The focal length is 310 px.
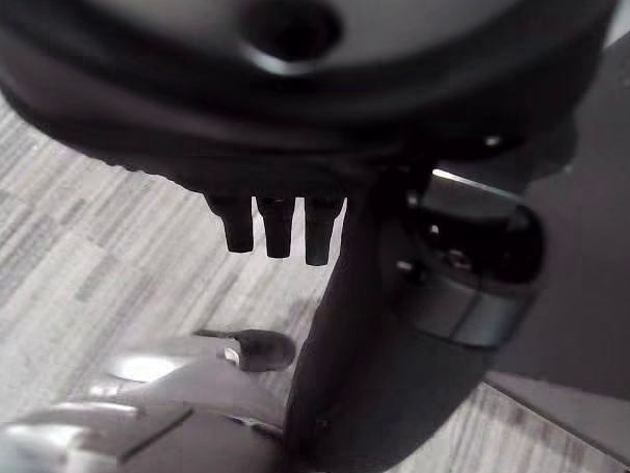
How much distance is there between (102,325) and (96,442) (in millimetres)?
613

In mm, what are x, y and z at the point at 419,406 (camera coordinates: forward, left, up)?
(61, -21, -34)

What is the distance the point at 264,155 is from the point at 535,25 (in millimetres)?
39

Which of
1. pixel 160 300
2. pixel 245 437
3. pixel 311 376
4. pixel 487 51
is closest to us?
pixel 487 51

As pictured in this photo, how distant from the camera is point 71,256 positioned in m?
0.60

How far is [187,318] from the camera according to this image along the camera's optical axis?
608 millimetres

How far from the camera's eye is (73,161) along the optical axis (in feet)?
2.08

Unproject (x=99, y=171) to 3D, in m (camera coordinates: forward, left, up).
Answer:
(0.638, 0.431, 0.130)

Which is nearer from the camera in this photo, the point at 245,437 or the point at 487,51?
the point at 487,51

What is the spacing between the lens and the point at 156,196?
2.105ft

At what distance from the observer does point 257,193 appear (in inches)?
2.53

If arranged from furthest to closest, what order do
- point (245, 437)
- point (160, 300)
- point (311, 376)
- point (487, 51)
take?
point (160, 300)
point (245, 437)
point (311, 376)
point (487, 51)

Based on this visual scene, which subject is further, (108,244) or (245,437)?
(108,244)

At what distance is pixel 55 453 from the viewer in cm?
8.3

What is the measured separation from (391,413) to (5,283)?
77.7 centimetres

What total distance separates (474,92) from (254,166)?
1.37 inches

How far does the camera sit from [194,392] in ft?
0.51

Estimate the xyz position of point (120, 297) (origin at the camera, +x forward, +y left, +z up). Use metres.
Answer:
(0.599, 0.372, -0.117)

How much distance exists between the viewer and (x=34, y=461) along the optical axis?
0.269 ft

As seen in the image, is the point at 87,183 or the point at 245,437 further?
the point at 87,183

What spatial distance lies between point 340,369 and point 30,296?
0.74 metres

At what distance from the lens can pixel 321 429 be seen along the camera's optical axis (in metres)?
0.07
